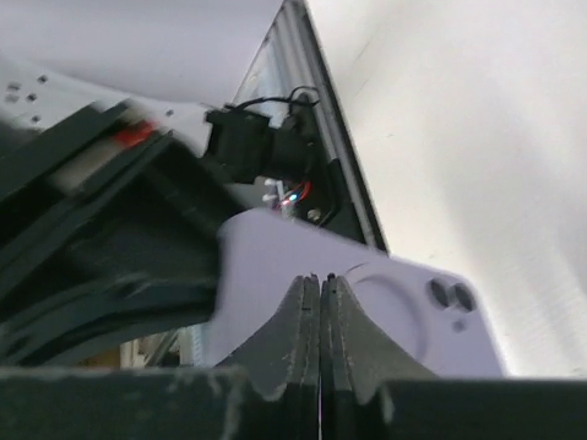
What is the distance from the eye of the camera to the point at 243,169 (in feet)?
1.718

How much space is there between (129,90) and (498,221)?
0.706 metres

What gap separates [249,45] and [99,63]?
243mm

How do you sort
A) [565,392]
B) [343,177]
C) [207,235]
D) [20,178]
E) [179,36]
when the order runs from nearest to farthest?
[565,392] < [20,178] < [207,235] < [343,177] < [179,36]

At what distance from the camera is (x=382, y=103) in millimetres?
475

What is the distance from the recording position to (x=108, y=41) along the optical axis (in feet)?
2.498

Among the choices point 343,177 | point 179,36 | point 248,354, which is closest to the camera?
point 248,354

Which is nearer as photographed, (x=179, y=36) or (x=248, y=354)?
(x=248, y=354)

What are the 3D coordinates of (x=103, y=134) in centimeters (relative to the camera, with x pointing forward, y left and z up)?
(16.8, 6.5, 2.9)

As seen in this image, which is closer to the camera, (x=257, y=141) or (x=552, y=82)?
(x=552, y=82)

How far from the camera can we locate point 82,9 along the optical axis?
0.711m

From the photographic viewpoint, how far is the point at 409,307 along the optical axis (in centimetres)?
21.4

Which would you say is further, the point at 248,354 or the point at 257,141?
the point at 257,141

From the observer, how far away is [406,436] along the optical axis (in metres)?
0.030

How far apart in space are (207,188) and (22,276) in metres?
0.076

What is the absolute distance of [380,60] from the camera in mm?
489

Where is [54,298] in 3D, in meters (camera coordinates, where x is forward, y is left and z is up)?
(0.132, 0.064, -0.021)

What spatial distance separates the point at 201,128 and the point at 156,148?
366 millimetres

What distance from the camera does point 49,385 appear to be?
3.4 cm

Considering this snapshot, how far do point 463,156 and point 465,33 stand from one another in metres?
0.107

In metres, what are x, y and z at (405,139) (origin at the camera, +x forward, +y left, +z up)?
(0.436, -0.103, 0.075)

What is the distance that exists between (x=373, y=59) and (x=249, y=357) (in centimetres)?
47.2

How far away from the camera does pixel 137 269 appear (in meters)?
0.161
